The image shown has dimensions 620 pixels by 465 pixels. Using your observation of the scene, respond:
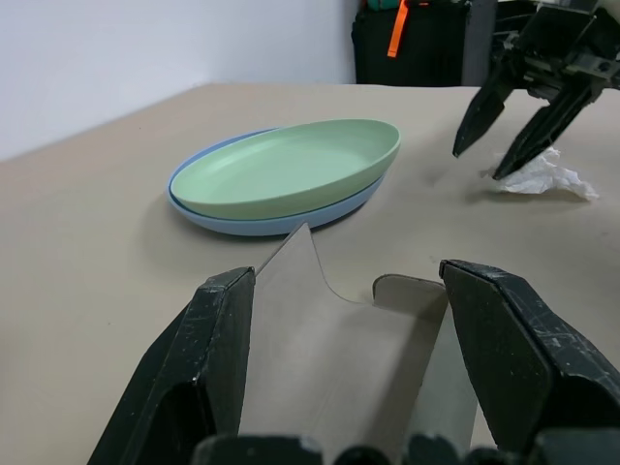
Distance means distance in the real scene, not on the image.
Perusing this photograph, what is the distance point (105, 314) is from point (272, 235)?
4.59 inches

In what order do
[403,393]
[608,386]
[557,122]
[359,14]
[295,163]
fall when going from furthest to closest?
[359,14]
[295,163]
[557,122]
[403,393]
[608,386]

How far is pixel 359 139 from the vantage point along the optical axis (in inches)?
14.45

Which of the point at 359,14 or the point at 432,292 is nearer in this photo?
the point at 432,292

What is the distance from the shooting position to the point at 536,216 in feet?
0.85

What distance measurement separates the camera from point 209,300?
0.244 feet

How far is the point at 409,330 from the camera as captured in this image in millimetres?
188

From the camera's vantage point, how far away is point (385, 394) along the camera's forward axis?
164 mm

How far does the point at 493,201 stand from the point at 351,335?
0.541ft

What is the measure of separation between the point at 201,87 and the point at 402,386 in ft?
2.38

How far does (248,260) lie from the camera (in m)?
0.25

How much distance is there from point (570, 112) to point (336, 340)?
0.682ft

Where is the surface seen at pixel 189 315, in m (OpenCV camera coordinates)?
(-0.022, 0.015, 0.071)

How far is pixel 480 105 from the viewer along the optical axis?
276mm

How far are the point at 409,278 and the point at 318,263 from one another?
5.0 centimetres

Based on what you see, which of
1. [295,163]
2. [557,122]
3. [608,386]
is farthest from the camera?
[295,163]

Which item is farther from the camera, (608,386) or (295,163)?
(295,163)

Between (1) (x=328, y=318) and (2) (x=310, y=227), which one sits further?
(2) (x=310, y=227)

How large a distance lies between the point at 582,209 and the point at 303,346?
0.22 m

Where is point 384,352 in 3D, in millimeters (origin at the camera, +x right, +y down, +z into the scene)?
(35, 56, 181)

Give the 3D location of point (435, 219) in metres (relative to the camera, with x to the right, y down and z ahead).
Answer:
(0.089, -0.010, 0.270)

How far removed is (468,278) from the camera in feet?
0.29

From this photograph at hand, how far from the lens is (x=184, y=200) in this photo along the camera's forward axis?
27.6 centimetres
